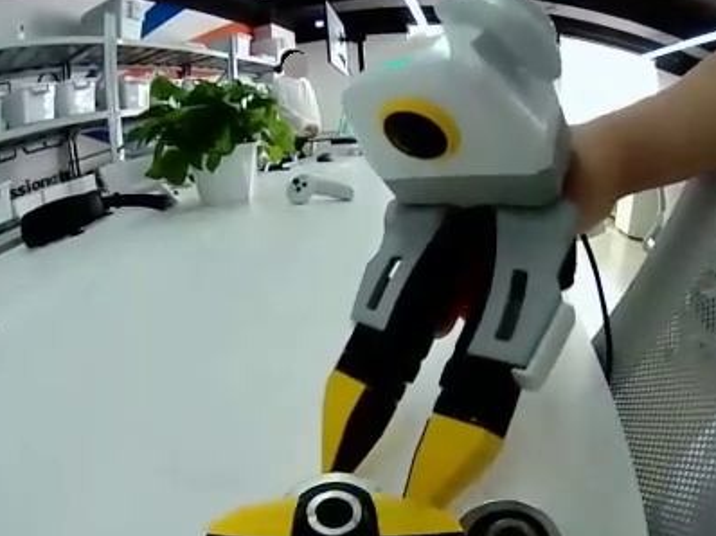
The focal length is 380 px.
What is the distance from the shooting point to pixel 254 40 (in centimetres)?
407.9

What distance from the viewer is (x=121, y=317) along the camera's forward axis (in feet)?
0.98

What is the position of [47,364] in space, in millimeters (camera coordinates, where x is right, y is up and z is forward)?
(-251, -66, 225)

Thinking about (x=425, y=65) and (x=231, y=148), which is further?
(x=231, y=148)

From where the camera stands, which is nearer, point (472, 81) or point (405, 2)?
point (472, 81)

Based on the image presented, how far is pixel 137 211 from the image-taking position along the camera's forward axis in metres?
0.86

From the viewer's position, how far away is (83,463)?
0.14m

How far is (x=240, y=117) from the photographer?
0.70m

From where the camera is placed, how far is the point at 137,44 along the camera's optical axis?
207.5 cm

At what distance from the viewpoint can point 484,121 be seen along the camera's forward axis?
108 millimetres

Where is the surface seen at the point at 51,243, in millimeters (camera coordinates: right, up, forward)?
(-697, 88, 667)

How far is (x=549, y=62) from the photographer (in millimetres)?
103

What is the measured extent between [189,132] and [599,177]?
2.387 ft

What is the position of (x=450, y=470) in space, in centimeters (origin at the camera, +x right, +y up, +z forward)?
(3.1, -6.4, 10.8)

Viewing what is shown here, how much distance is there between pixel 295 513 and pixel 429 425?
53mm

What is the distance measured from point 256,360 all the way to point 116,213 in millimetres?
923

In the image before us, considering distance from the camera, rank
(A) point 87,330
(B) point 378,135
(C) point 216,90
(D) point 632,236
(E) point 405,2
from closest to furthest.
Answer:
(B) point 378,135 < (A) point 87,330 < (C) point 216,90 < (D) point 632,236 < (E) point 405,2

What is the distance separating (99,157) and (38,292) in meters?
2.71

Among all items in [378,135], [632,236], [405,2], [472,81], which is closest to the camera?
[472,81]

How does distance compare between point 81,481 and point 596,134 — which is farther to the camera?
point 596,134

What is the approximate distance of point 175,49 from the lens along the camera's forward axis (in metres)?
2.48

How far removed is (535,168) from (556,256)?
0.101 ft

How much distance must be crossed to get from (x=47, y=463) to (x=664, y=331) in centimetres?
38.1
